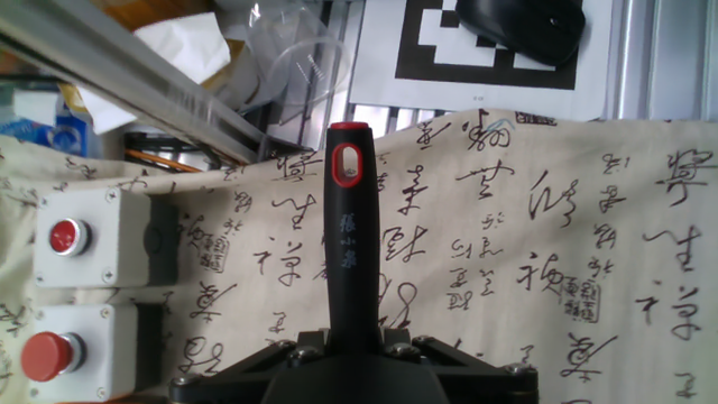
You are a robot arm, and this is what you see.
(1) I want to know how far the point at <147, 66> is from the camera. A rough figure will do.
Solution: The depth is 28 cm.
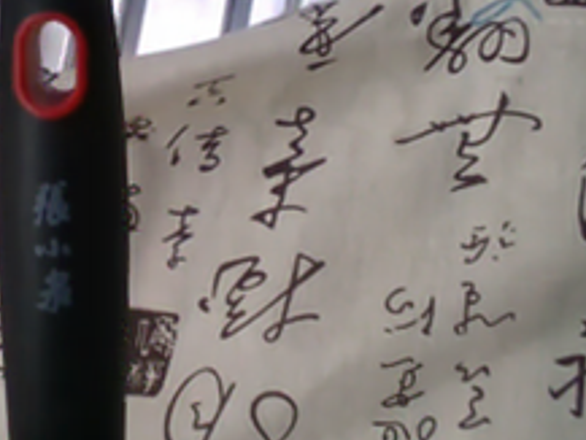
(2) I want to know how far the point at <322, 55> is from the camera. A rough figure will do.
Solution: The depth is 42 cm.
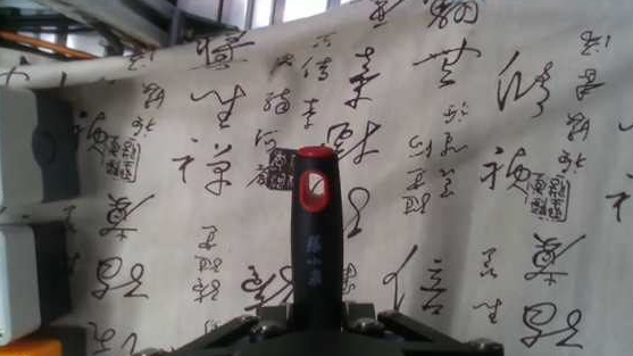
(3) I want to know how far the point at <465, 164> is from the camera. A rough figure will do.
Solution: The depth is 36 cm.
